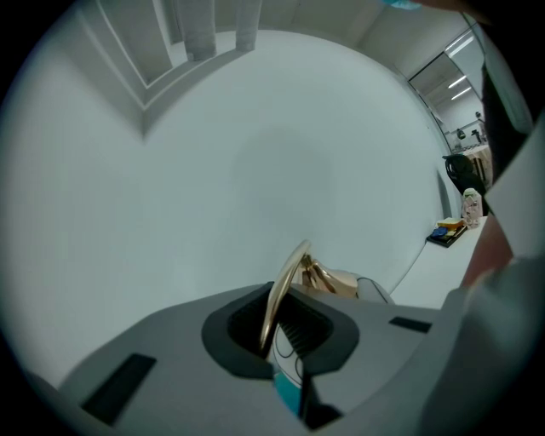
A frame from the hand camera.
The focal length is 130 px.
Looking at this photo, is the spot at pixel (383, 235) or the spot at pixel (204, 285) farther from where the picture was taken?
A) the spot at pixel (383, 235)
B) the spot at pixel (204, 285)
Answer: A) the spot at pixel (383, 235)
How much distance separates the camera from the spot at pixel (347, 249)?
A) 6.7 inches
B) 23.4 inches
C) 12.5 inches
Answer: C) 12.5 inches
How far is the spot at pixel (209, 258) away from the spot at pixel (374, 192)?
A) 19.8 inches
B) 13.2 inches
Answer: A) 19.8 inches
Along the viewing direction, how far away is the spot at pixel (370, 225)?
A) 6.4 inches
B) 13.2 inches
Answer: B) 13.2 inches
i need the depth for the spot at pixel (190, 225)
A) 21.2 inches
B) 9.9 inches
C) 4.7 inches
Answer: B) 9.9 inches
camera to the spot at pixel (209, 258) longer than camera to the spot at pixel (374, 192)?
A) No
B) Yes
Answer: A) No
